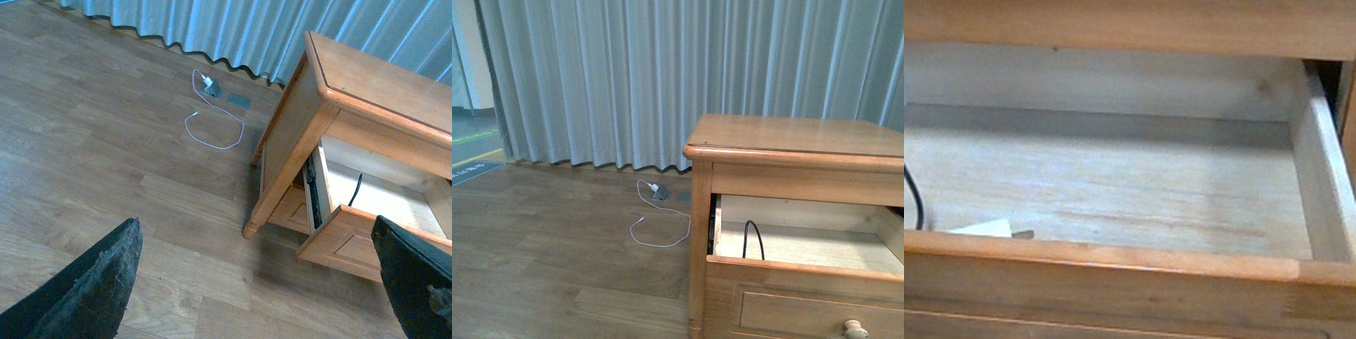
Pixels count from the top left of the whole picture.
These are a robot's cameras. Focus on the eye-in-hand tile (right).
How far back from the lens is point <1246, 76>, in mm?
Somewhere near 555 millimetres.
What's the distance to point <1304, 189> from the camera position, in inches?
19.5 inches from the camera.
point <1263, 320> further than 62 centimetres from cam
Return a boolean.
false
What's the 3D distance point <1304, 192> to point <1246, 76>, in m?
About 0.112 metres, straight-line.
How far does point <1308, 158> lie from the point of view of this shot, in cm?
Roughly 48.7 centimetres from the viewpoint.
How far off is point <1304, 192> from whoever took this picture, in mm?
That's 496 millimetres.
